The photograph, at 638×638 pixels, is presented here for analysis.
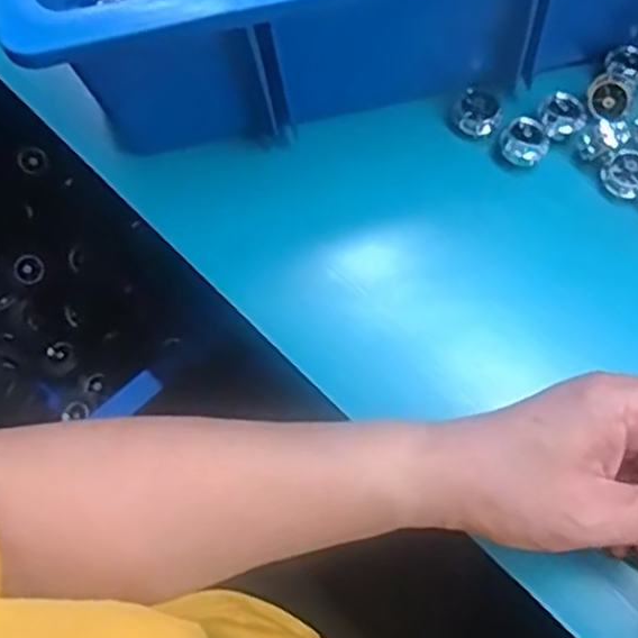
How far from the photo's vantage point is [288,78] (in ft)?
1.272

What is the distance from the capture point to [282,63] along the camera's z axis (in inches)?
14.60

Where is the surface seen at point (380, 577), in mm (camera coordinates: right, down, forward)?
(45, 185, 583)

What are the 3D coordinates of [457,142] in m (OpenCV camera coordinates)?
(0.074, -0.093, 0.432)

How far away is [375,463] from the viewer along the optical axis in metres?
0.318

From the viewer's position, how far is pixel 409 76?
430 mm

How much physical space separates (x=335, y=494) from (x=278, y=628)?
0.204 meters

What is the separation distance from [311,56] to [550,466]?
210 millimetres

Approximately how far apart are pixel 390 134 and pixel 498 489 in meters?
0.212

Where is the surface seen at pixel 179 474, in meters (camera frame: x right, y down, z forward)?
(-0.052, 0.060, 0.323)

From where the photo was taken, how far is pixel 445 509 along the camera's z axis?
31.4 centimetres

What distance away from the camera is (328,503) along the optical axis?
31.7 centimetres

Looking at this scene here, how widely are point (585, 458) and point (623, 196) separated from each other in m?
0.168

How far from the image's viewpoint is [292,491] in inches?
12.33

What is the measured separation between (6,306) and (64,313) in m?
0.042

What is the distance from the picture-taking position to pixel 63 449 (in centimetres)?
33.8

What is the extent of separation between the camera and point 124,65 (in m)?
0.362
